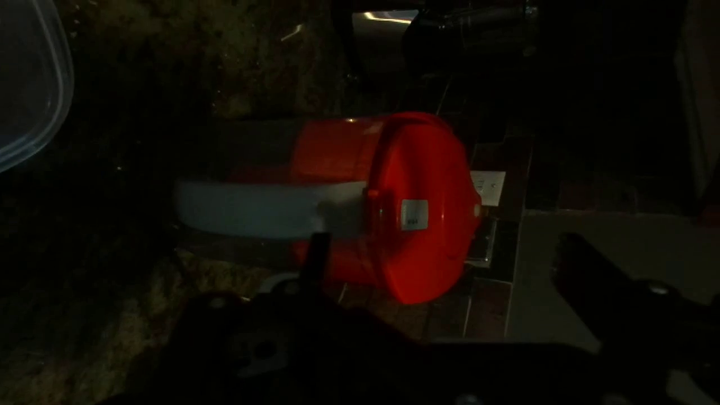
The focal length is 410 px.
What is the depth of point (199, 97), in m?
0.442
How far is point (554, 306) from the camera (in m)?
0.522
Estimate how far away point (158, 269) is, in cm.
41.2
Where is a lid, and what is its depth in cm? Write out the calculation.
Location: (423, 197)
Edge pixels: (417, 113), (432, 298)
Apparent span = √((432 − 417)² + (298 − 113)²) = 186 px
True span ≈ 14.3 cm
Distance = focal length × true span / apparent span = 410 × 14.3 / 186 = 31.5 cm
